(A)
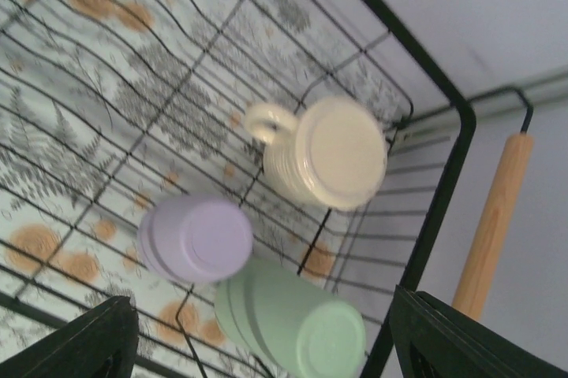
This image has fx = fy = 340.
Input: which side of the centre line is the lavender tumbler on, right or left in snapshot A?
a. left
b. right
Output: a.
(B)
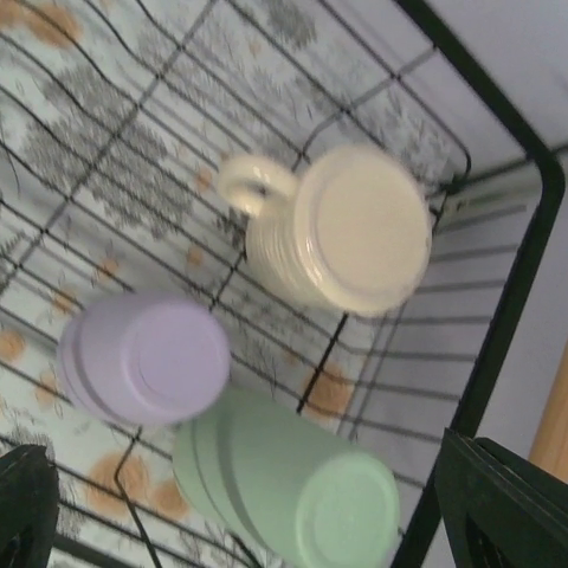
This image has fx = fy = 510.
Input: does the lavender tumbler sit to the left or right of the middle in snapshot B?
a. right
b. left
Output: b.
